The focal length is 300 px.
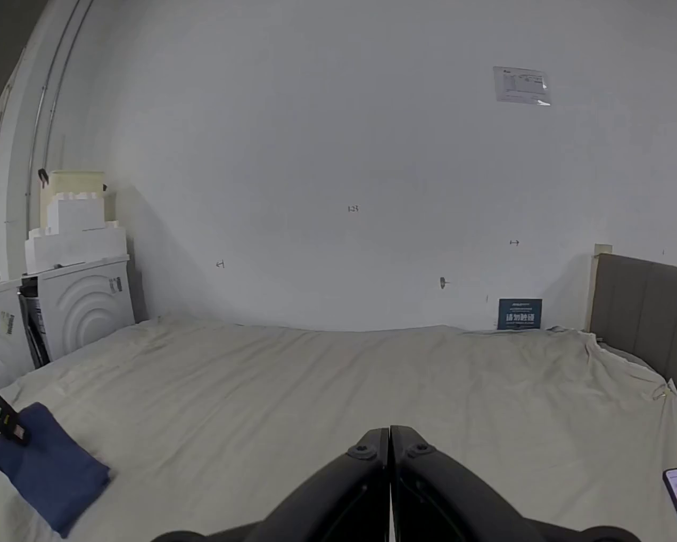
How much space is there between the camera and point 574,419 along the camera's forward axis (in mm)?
405

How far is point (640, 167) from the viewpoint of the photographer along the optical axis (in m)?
0.76

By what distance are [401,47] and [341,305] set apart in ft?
3.56

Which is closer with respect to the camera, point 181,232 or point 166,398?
point 166,398

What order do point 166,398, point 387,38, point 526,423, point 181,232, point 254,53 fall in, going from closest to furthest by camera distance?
point 526,423, point 166,398, point 387,38, point 254,53, point 181,232

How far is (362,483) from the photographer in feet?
0.22

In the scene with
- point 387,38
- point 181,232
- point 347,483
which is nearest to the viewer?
point 347,483

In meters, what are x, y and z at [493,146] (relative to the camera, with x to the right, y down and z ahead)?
(0.550, -0.475, 0.961)

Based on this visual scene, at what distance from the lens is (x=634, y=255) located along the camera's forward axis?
0.81m

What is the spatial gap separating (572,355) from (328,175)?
1054 millimetres

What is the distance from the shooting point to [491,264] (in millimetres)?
1016

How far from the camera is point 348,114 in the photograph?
3.620ft

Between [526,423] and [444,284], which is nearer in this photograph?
[526,423]

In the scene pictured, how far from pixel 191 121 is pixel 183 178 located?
291 millimetres

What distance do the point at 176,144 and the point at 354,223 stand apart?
105.2cm

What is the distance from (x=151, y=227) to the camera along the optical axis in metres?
1.48

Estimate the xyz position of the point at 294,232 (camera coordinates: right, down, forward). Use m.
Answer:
(-0.182, -0.158, 1.225)

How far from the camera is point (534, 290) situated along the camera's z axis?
974mm

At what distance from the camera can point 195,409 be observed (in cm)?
59.3

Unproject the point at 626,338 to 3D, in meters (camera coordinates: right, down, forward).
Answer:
(0.804, 0.177, 0.566)

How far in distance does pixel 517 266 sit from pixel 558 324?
0.987ft

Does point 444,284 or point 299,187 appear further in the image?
point 299,187

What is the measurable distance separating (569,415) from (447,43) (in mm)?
1323
